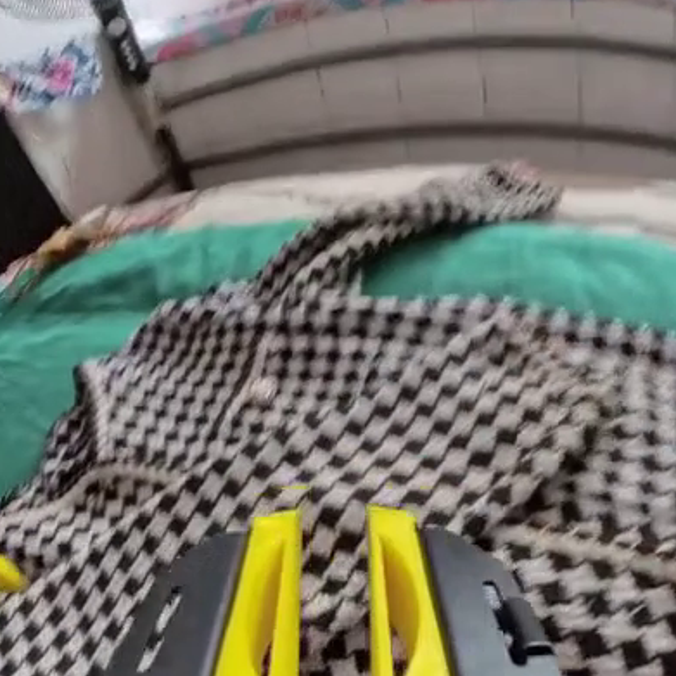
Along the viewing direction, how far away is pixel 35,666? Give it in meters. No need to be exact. 0.23 m from the camera.
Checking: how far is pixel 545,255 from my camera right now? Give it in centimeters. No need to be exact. Looks like 48 cm.
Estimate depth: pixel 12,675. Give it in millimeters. Roughly 220 mm.
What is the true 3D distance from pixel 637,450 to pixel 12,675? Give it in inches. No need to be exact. 17 in or so.
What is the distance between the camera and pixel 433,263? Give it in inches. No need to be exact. Around 20 in.
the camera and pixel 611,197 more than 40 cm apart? Yes.
